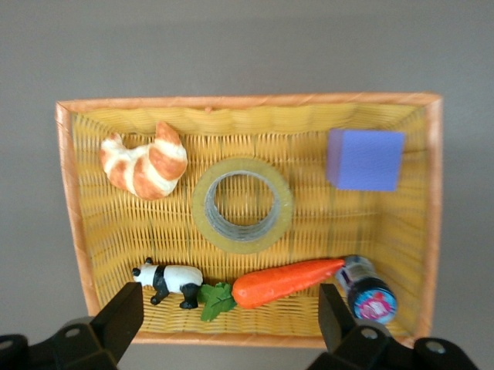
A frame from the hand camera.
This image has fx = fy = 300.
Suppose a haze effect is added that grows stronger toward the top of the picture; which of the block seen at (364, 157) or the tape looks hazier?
The block
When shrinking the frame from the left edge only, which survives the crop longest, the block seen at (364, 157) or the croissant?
The block
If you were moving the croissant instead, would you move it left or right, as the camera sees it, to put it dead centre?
Right
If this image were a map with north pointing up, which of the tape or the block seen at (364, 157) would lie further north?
The block
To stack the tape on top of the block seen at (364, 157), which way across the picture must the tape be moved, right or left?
Right
